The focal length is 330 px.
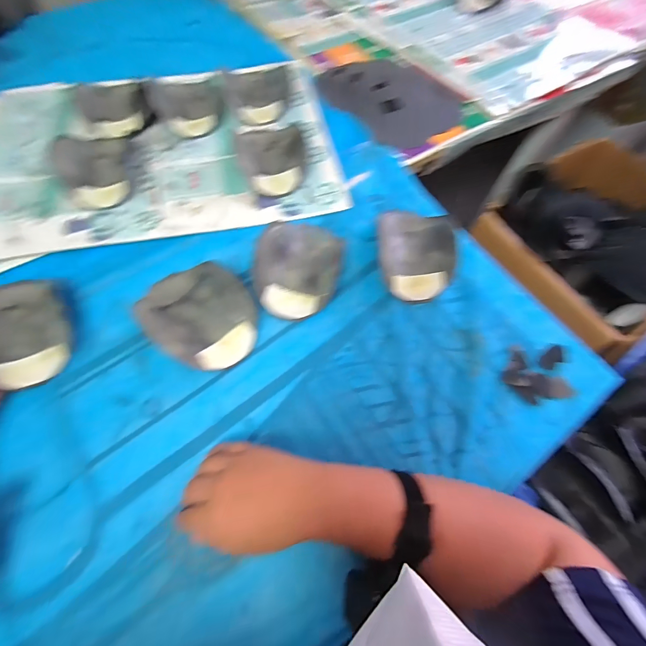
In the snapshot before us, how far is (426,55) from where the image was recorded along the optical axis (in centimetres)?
70.8

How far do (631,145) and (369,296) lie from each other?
189.0cm

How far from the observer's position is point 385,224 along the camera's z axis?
443 mm

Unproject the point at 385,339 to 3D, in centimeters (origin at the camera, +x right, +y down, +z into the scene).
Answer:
(7.6, 2.1, 40.4)

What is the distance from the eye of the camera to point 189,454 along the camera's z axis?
0.34m

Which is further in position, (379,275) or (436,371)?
(379,275)

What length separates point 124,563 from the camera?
0.30m

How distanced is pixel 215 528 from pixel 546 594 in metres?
0.25

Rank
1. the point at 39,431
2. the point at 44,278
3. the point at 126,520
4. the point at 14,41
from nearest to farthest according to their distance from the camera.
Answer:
the point at 126,520
the point at 39,431
the point at 44,278
the point at 14,41

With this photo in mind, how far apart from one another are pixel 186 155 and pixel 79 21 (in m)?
0.59

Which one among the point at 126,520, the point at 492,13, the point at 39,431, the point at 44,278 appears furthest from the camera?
the point at 492,13

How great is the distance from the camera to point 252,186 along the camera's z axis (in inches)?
19.78

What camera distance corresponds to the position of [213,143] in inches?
22.15

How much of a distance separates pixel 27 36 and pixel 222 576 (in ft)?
3.73

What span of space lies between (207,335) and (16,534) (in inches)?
9.91

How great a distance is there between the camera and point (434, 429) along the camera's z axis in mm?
358

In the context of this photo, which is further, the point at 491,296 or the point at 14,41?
the point at 14,41

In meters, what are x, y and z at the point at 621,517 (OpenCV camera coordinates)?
(0.451, 0.294, 0.499)

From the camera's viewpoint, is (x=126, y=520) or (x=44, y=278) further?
(x=44, y=278)

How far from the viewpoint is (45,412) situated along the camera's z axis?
35.0 centimetres

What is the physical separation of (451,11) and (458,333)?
2.960ft

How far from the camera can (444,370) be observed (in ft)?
1.28

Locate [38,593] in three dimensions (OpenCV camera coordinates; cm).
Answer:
(-25.0, 23.7, 29.0)
